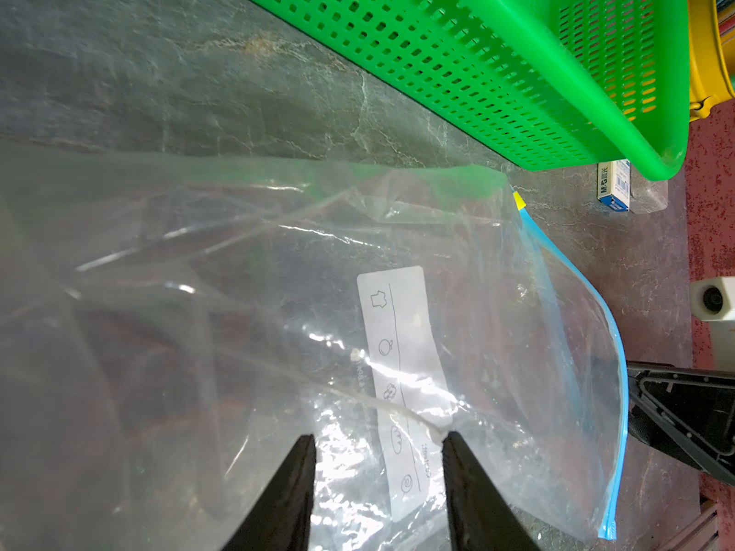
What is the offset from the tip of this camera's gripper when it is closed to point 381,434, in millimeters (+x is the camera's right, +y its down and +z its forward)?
(5, 39, 89)

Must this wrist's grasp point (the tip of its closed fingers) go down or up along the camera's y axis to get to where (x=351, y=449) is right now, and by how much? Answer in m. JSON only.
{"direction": "down", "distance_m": 0.042}

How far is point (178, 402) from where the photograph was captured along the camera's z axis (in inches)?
5.33

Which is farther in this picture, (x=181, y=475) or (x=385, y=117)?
(x=385, y=117)

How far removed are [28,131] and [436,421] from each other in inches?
9.37

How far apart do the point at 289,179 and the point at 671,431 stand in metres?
0.290

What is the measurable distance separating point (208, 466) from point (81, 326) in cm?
7.4

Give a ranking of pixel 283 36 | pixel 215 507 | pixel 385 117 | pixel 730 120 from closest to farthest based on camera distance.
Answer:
pixel 215 507 < pixel 283 36 < pixel 385 117 < pixel 730 120

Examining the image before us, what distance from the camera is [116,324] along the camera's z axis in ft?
0.415

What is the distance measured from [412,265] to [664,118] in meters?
0.221

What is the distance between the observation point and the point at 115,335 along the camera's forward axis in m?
0.126

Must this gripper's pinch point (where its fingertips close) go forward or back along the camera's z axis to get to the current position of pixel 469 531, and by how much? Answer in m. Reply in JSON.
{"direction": "back", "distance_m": 0.026}

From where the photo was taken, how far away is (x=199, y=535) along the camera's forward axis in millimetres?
136

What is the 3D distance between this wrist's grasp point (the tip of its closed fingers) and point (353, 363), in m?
0.084

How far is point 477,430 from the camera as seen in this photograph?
8.76 inches

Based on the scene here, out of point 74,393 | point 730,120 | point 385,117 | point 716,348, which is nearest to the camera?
point 74,393

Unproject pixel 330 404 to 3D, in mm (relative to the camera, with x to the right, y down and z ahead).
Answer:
(-20, 66, 170)

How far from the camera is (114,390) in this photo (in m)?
0.125

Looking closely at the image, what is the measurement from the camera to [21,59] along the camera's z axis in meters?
0.117

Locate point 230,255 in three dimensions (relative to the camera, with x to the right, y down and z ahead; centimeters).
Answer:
(-6.4, -0.9, 14.9)

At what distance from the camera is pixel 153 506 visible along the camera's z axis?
12.9 centimetres

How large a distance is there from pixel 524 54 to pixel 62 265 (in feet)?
0.639

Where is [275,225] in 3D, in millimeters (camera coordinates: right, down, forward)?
(-47, -24, 161)

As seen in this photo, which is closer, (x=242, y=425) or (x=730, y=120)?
(x=242, y=425)

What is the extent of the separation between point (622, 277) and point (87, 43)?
0.506 meters

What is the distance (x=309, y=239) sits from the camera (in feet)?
0.556

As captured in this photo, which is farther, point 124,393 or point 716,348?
point 716,348
